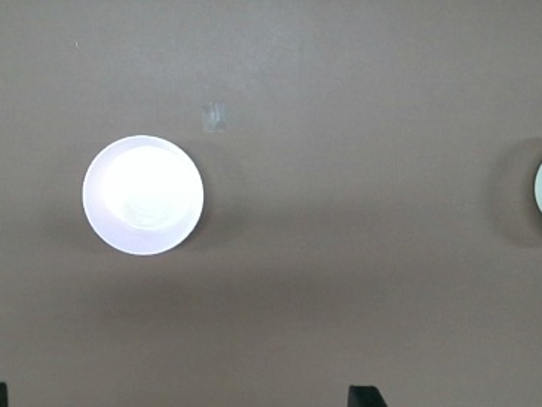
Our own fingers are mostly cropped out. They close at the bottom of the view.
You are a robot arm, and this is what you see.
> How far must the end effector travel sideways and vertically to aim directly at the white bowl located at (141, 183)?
6.9 cm left / 1.9 cm up.
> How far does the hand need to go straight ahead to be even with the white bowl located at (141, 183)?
Roughly 44.4 cm.
